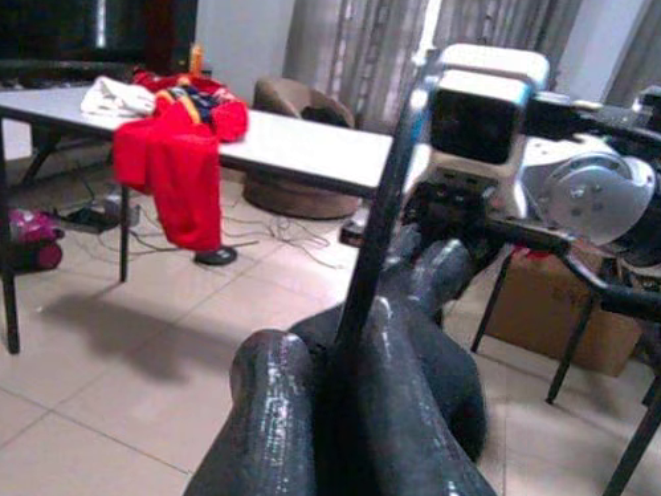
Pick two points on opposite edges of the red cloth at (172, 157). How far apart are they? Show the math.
Actual size ≈ 21.4 cm
Edges: (114, 145), (217, 168)
Apparent size = √((217 - 114)² + (168 - 145)²) = 106 px
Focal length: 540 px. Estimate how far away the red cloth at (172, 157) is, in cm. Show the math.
Depth = focal length × actual size / apparent size = 540 × 21.4 / 106 = 109.0 cm
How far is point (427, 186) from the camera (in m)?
0.262
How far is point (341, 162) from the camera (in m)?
1.075
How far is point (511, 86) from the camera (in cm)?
21.5
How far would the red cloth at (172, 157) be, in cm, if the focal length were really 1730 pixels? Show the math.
Depth = focal length × actual size / apparent size = 1730 × 21.4 / 106 = 349.3 cm
